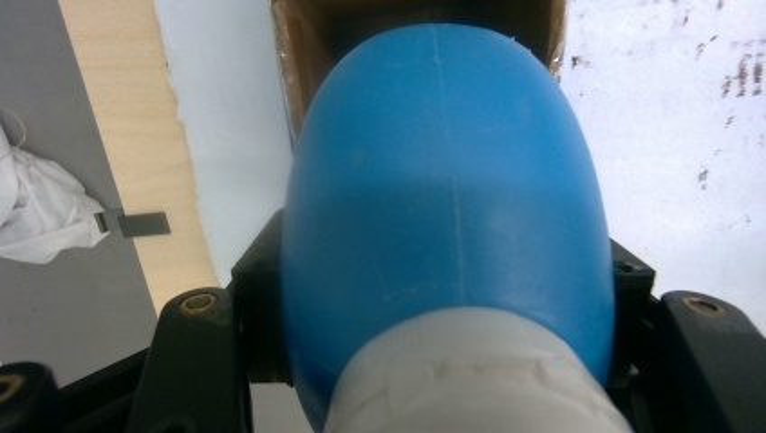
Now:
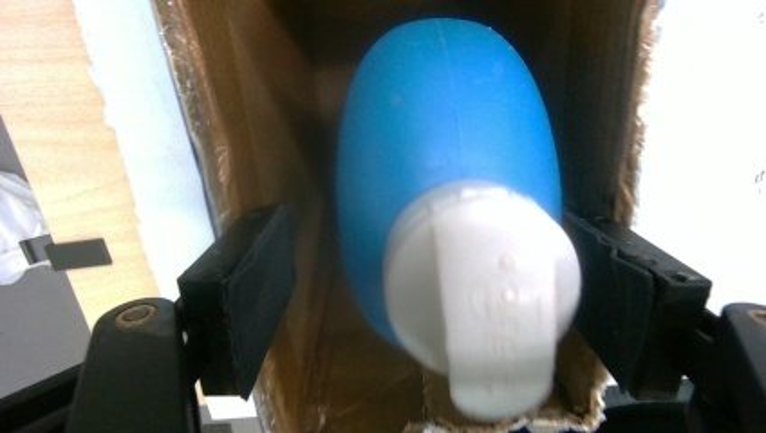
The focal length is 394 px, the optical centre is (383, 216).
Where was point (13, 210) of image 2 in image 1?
[50, 194]
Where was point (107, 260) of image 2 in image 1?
[167, 230]
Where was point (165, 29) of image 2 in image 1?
[280, 71]
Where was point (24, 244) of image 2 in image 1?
[98, 216]
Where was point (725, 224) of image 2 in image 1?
[677, 213]
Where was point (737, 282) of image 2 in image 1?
[688, 262]
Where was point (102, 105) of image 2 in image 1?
[172, 104]
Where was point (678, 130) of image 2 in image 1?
[637, 135]
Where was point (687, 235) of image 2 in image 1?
[646, 221]
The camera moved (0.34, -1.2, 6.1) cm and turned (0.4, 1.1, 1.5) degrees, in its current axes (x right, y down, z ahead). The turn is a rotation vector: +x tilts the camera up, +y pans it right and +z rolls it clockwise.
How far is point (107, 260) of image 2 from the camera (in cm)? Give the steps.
Same point in image 1: (167, 230)
Lens distortion: small
Without the rotation = (167, 230) rotated by (-0.4, -1.1, -1.5) degrees = (157, 239)
Shift in x = 157 - 107 = 50 px
Pixels from centre = 157 - 383 = -226 px
Depth = (focal length * move right - pixels from centre * move ahead) / shift = (394 * 0.34 - (-226) * 6.1) / 50 = (133.96 - (-1378.6)) / 50 = 1512.56 / 50 = 30.3 cm
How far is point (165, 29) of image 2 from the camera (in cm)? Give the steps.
Same point in image 1: (280, 71)
Lens distortion: small
Without the rotation = (280, 71) rotated by (-0.4, -1.1, -1.5) degrees = (268, 76)
Shift in x = 268 - 165 = 103 px
Pixels from centre = 268 - 383 = -115 px
Depth = (focal length * move right - pixels from centre * move ahead) / shift = (394 * 0.34 - (-115) * 6.1) / 103 = (133.96 - (-701.5)) / 103 = 835.46 / 103 = 8.1 cm
